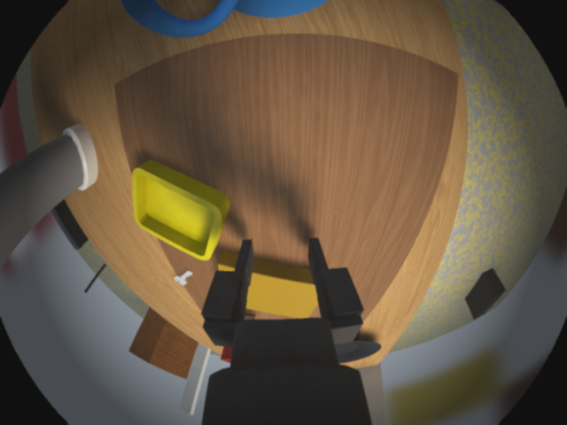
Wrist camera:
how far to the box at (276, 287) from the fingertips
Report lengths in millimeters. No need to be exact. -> Close to 51 millimetres.
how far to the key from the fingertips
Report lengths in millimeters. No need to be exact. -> Close to 172 millimetres.
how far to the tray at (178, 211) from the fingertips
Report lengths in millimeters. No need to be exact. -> Close to 108 millimetres.
